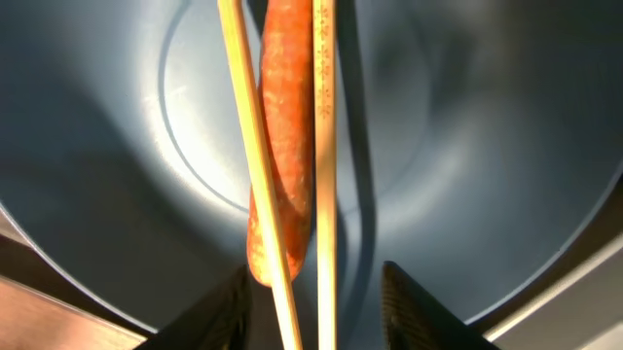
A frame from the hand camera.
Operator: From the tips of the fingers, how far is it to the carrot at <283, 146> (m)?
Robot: 0.051 m in a straight line.
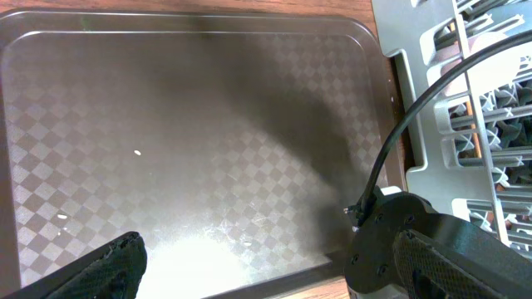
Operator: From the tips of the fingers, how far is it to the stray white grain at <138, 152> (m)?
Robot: 0.207 m in a straight line.
